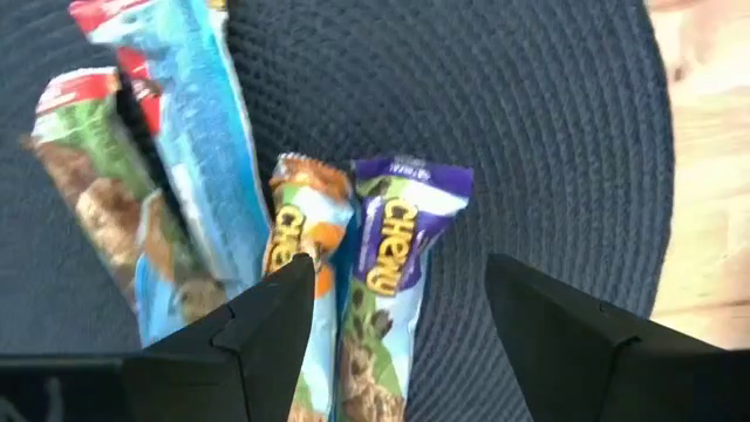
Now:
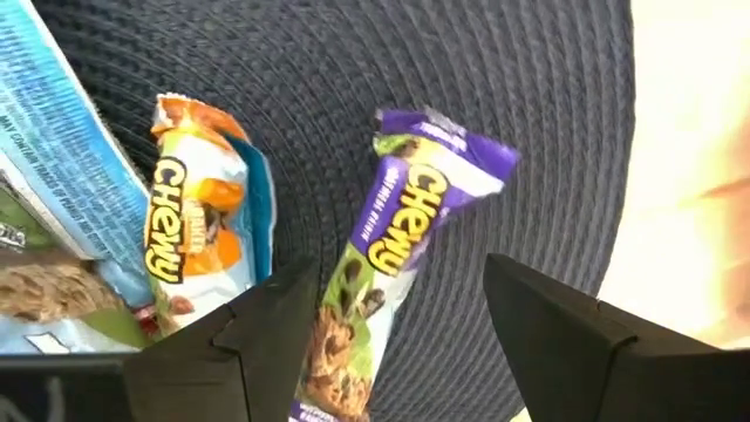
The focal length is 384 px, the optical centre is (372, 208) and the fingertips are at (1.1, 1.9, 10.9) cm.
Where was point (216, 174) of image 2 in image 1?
[327, 218]
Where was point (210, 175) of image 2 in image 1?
[322, 219]
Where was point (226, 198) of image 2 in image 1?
[333, 238]
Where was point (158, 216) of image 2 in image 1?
[278, 250]
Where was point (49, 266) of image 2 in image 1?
[205, 282]
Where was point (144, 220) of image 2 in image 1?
[265, 254]
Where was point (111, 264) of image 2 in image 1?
[238, 284]
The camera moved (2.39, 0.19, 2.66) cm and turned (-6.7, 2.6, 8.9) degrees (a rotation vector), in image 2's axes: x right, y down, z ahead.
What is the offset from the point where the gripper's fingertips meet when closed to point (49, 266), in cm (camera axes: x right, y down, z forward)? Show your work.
In image 1: (205, 282)
Lens distortion: small
With the camera's turn undone = (205, 282) rotated by (6.7, -2.6, -8.9) degrees = (198, 264)
Parallax in x = 198 - 49 = 149 px
Pixels from centre = 198 - 372 = -174 px
Depth = (focal length * move right - pixels from centre * move ahead) / parallax = (384 * 2.39 - (-174) * 2.66) / 149 = (917.76 - (-462.84)) / 149 = 1380.6 / 149 = 9.3 cm
Right of the camera = (x - centre x) * depth / focal length = (49 - 372) * 9.3 / 384 = -7.8 cm
Down from the camera = (y - centre y) * depth / focal length = (266 - 208) * 9.3 / 384 = 1.4 cm
From the fingertips = (right, down, depth) - fingertips = (-7.8, 1.4, 9.3) - (1.1, 1.9, 10.9) = (-8.9, -0.5, -1.6) cm
If I closed now, would that point be between the fingertips? no
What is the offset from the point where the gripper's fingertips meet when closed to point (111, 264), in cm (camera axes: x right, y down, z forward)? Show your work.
In image 1: (238, 284)
Lens distortion: small
With the camera's turn undone = (238, 284) rotated by (6.7, -2.6, -8.9) degrees = (231, 260)
Parallax in x = 231 - 111 = 120 px
Pixels from centre = 231 - 372 = -141 px
Depth = (focal length * move right - pixels from centre * move ahead) / parallax = (384 * 2.39 - (-141) * 2.66) / 120 = (917.76 - (-375.06)) / 120 = 1292.82 / 120 = 10.8 cm
Right of the camera = (x - centre x) * depth / focal length = (111 - 372) * 10.8 / 384 = -7.3 cm
Down from the camera = (y - centre y) * depth / focal length = (264 - 208) * 10.8 / 384 = 1.6 cm
From the fingertips = (right, down, depth) - fingertips = (-7.3, 1.6, 10.8) - (1.1, 1.9, 10.9) = (-8.4, -0.3, -0.1) cm
If I closed now, would that point be between the fingertips? no
